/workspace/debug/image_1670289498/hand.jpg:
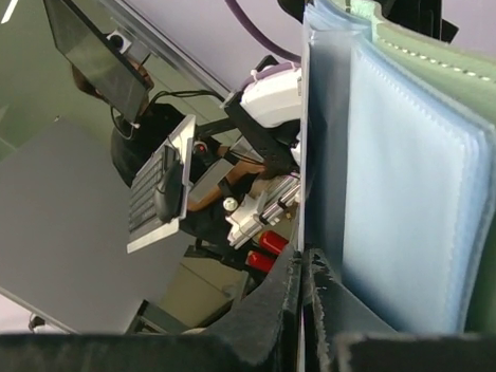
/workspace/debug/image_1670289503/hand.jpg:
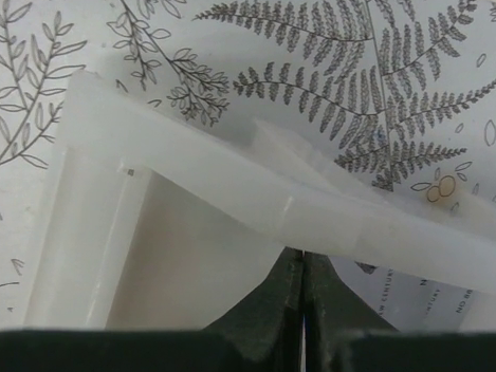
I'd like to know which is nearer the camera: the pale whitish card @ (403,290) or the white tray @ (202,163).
The white tray is nearer the lens.
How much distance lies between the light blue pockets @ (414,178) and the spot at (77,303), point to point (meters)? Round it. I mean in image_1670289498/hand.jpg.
Roughly 2.31 m.
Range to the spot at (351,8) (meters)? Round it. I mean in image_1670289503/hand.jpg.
Roughly 0.14 m from the viewpoint.
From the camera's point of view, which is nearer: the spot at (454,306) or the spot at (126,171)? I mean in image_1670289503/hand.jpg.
Should be the spot at (126,171).
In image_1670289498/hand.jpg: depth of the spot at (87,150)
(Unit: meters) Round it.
It's 2.63 m away.
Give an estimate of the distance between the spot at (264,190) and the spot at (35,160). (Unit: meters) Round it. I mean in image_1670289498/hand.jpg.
It comes to 1.44 m.
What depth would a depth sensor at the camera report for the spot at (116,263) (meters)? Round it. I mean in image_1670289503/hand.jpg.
Estimated at 0.11 m.
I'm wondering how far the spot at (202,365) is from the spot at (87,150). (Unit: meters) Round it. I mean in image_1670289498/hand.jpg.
About 2.74 m.
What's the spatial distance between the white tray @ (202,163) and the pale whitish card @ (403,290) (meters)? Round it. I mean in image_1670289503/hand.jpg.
My estimate is 0.12 m.
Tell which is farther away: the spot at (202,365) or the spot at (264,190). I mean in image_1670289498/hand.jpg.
The more distant is the spot at (264,190).
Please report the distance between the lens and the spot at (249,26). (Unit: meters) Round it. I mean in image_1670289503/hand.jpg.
Looks like 0.14 m.
